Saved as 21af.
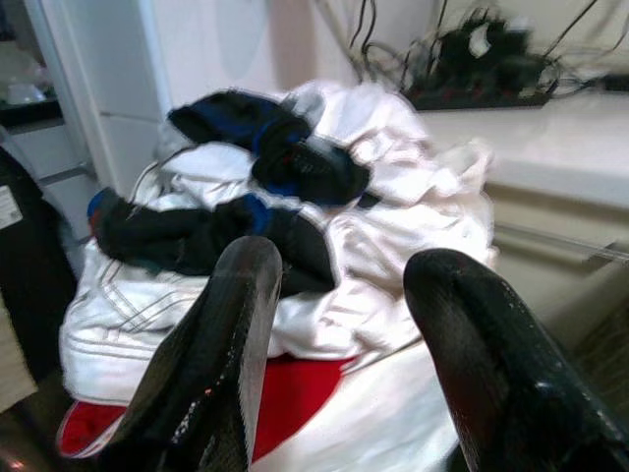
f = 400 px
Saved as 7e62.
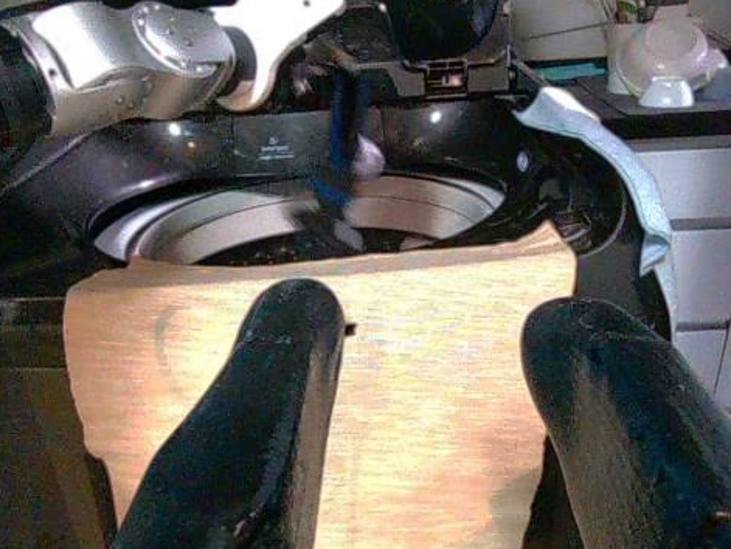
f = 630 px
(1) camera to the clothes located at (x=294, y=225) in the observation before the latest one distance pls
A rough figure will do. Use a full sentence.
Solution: The clothes located at (x=294, y=225) in the observation before the latest one appears at a camera distance of 215 millimeters.
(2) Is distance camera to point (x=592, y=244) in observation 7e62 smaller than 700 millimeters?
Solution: yep
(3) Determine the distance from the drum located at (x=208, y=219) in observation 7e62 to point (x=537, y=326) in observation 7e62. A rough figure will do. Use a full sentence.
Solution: The direct distance between the drum located at (x=208, y=219) in observation 7e62 and point (x=537, y=326) in observation 7e62 works out to 691 millimeters.
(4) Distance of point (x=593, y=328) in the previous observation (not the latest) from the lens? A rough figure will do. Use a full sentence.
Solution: Point (x=593, y=328) in the previous observation (not the latest) is at a depth of 462 millimeters.
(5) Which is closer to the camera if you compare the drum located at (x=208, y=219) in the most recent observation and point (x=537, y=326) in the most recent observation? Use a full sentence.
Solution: The drum located at (x=208, y=219) in the most recent observation and point (x=537, y=326) in the most recent observation differ in depth, and the closer of them is point (x=537, y=326) in the most recent observation.
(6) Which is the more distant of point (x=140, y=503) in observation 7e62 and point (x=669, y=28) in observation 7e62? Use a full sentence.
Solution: Given point (x=140, y=503) in observation 7e62 and point (x=669, y=28) in observation 7e62, the farther one from the lens is point (x=669, y=28) in observation 7e62.
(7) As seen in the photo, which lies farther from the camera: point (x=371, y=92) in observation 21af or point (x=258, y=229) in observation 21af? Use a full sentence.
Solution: Of point (x=371, y=92) in observation 21af and point (x=258, y=229) in observation 21af, the camera is farther from point (x=371, y=92) in observation 21af.
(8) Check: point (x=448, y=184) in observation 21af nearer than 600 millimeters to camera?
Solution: yep
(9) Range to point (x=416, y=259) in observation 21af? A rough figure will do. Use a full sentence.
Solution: The range from the camera to point (x=416, y=259) in observation 21af is 98 millimeters.
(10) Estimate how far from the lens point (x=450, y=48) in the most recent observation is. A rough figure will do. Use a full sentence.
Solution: Point (x=450, y=48) in the most recent observation lies at roughly 703 millimeters from the camera.
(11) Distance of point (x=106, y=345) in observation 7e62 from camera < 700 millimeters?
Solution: yep
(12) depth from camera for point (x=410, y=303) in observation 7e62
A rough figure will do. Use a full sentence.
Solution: In camera coordinates, point (x=410, y=303) in observation 7e62 has a depth of 414 millimeters.
